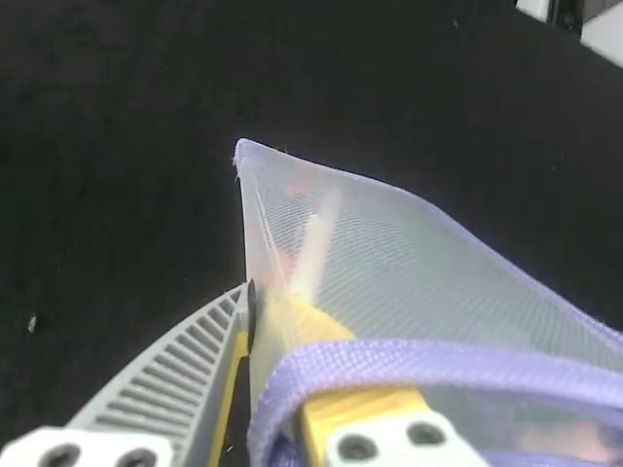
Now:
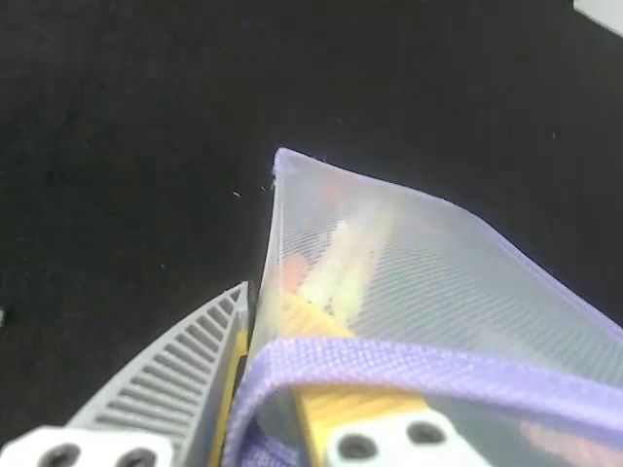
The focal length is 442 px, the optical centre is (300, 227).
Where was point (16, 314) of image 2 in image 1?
[45, 320]
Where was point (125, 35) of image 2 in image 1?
[149, 62]
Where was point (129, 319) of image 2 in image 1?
[148, 324]
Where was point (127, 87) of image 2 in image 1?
[150, 109]
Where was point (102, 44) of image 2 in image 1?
[129, 70]
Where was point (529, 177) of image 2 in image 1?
[522, 197]
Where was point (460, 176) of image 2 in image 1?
[458, 195]
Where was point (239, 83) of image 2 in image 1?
[253, 107]
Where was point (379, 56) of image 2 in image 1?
[382, 84]
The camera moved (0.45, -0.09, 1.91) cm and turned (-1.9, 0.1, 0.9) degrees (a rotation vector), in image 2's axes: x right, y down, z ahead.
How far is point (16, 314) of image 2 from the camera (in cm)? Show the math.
Same point in image 1: (45, 320)
Lens distortion: small
With the camera's turn undone = (45, 320) rotated by (1.9, -0.1, -0.9) degrees = (47, 309)
Shift in x = 47 - 16 = 31 px
Pixels from centre = 47 - 300 = -253 px
Depth = (focal length · move right - pixels from centre · move ahead) / shift = (442 · 0.45 - (-253) · 1.91) / 31 = (198.9 - (-483.23)) / 31 = 682.13 / 31 = 22.0 cm
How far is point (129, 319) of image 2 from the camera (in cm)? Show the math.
Same point in image 1: (148, 324)
Lens distortion: small
With the camera's turn undone = (148, 324) rotated by (1.9, -0.1, -0.9) degrees = (150, 311)
Shift in x = 150 - 129 = 21 px
Pixels from centre = 150 - 300 = -150 px
Depth = (focal length · move right - pixels from centre · move ahead) / shift = (442 · 0.45 - (-150) · 1.91) / 21 = (198.9 - (-286.5)) / 21 = 485.4 / 21 = 23.1 cm
